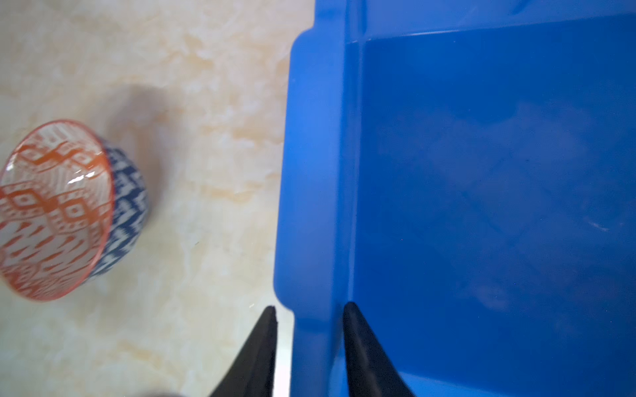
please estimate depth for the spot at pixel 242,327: 17.4 cm.
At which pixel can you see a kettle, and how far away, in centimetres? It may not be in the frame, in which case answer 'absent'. absent
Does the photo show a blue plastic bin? Yes.
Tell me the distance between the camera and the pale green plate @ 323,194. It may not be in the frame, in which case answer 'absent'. absent
